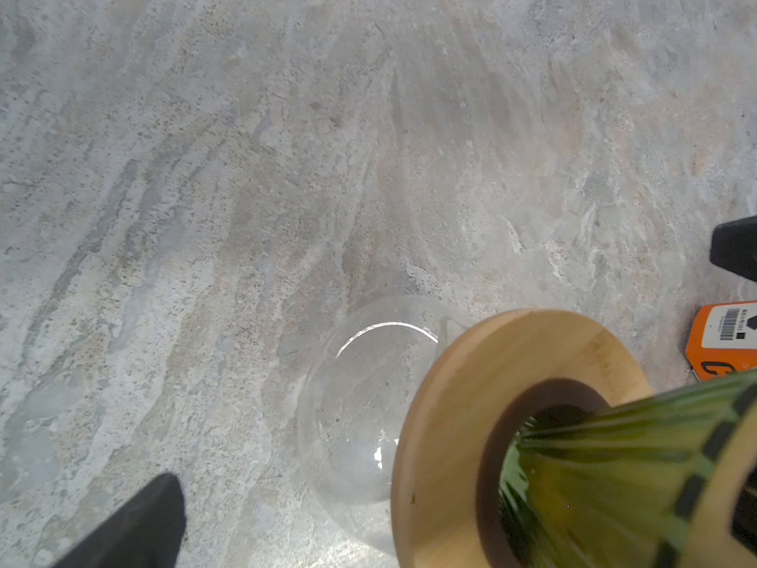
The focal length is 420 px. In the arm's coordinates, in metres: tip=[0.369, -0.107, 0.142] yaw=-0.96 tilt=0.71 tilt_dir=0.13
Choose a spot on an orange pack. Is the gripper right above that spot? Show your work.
Orange pack: pixel (742, 334)
Spot straight below the gripper: (290, 396)
Offset right in the image ≈ 0.322 m
Offset up in the image ≈ 0.026 m
Image right, in the arm's axes = (cos(yaw), sin(yaw)) = (cos(-0.96), sin(-0.96)) = (0.574, -0.819)
Image up, in the arm's axes = (-sin(yaw), cos(yaw)) = (0.819, 0.574)
Move = offset right × image right + offset up × image up = 0.322 × (0.574, -0.819) + 0.026 × (0.819, 0.574) = (0.206, -0.249) m
Target = tip + move = (0.369, -0.107) + (0.206, -0.249) = (0.575, -0.356) m
Distance to move = √(0.206² + (-0.249)²) = 0.323 m
Lined up (within 0.02 m)? 0.323 ≥ 0.02, so no
